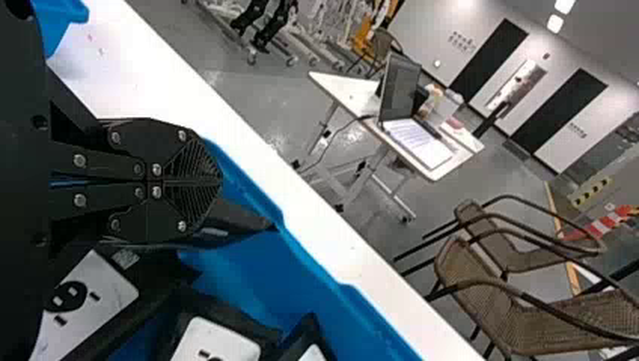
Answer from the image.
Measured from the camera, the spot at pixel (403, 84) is 4 ft away.
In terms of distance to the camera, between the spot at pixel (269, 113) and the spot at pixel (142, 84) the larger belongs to the spot at pixel (269, 113).
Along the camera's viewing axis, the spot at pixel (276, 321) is 1 ft out.
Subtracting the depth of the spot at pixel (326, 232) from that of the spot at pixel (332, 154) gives 7 ft.
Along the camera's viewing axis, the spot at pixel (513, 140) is 23 ft out.
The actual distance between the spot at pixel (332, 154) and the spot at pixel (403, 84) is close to 4 ft.
